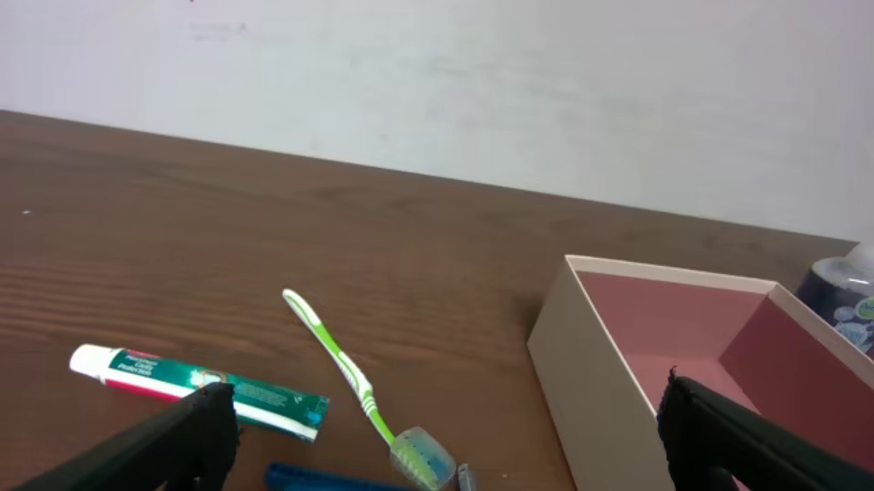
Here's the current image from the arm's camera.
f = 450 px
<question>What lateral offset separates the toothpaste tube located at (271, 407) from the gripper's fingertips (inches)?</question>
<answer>For the toothpaste tube located at (271, 407): 3.9 inches left.</answer>
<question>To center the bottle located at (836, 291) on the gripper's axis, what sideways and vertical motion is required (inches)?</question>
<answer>In the gripper's own frame, pointing the fingers straight at the bottle located at (836, 291) calls for a shift of 13.3 inches right and 5.0 inches down.</answer>
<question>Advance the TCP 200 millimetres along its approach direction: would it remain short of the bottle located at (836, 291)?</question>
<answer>yes</answer>
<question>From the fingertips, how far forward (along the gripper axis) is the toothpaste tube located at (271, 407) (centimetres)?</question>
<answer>12.0 centimetres from the fingertips.</answer>
